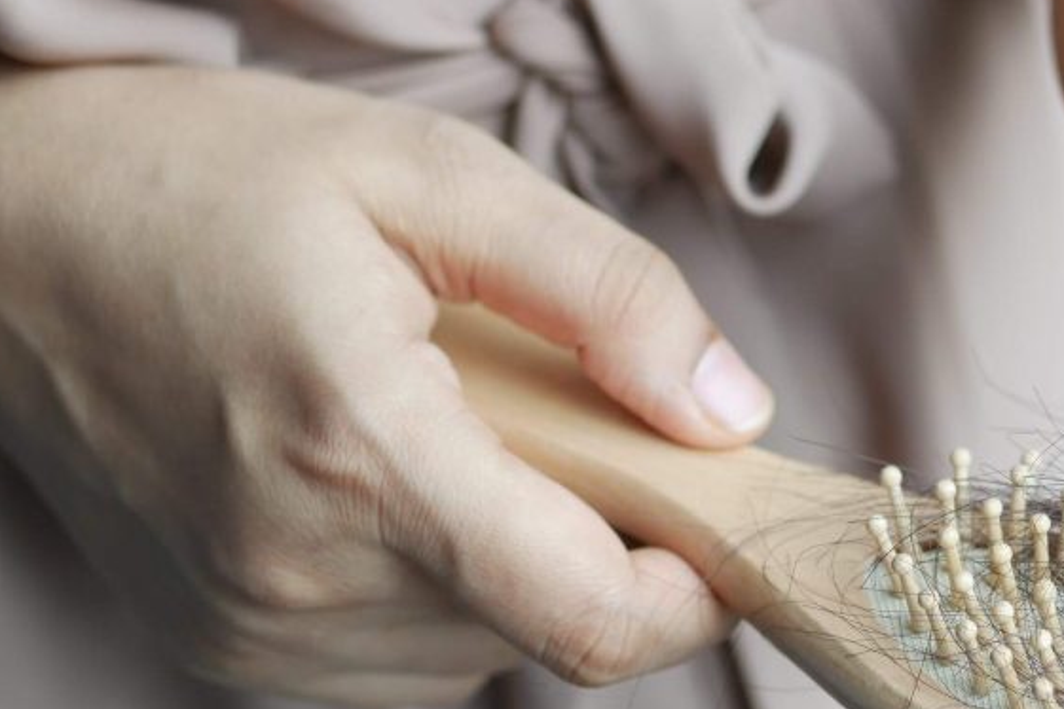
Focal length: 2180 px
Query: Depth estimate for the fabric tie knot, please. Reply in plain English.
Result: Seen from the camera, the fabric tie knot lies at a depth of 36.8cm.
